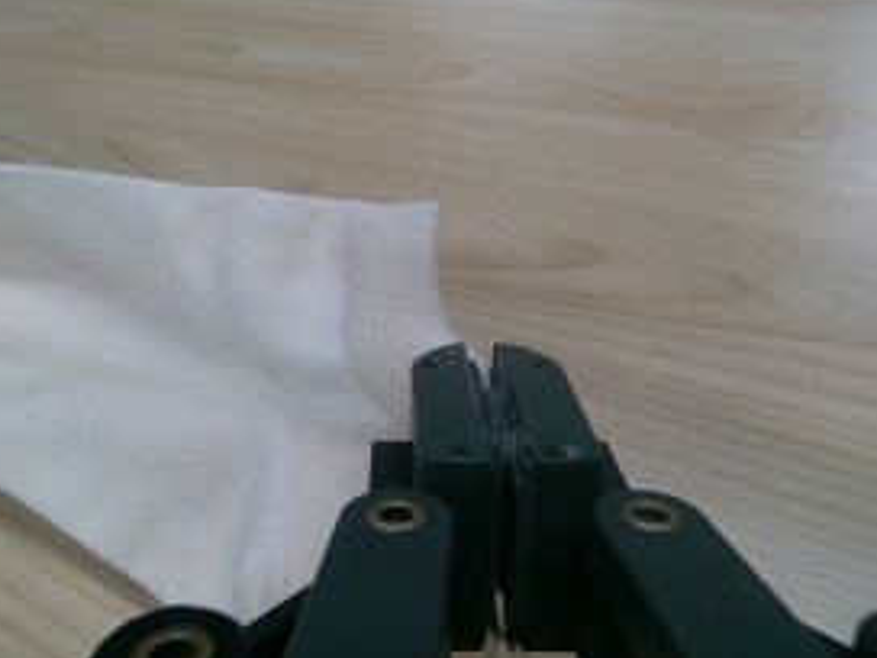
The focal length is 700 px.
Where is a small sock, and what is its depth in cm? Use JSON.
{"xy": [137, 343], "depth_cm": 16.1}
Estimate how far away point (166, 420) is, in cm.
14.6
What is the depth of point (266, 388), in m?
0.142
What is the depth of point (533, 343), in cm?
16.4
